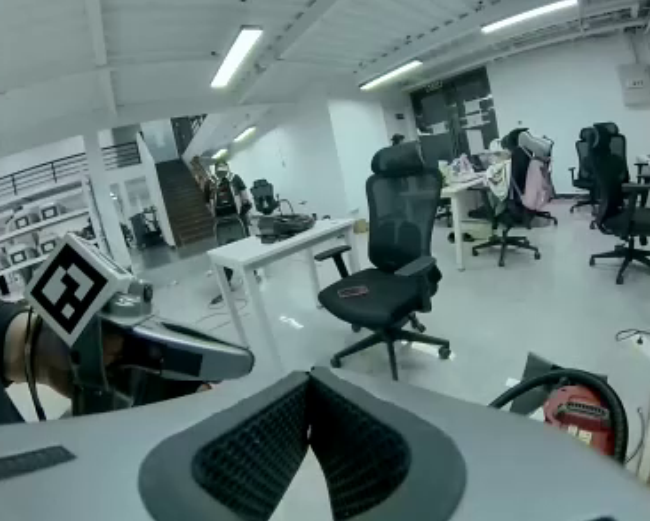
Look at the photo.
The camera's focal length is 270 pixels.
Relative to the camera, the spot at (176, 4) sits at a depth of 153.1cm.
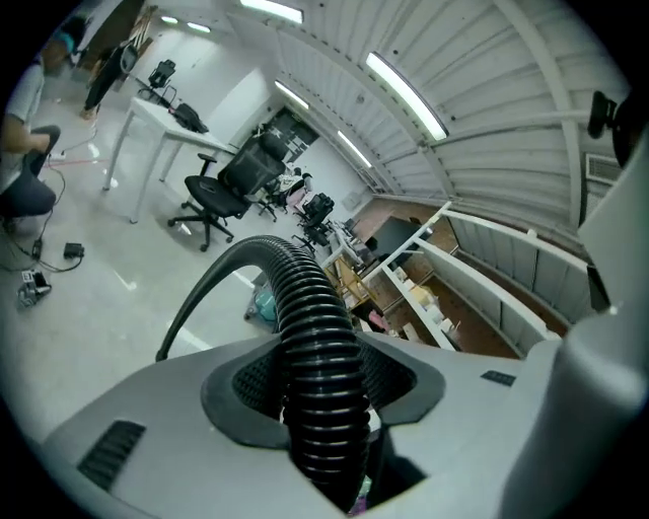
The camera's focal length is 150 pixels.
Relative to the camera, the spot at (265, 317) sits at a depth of 114.7cm.
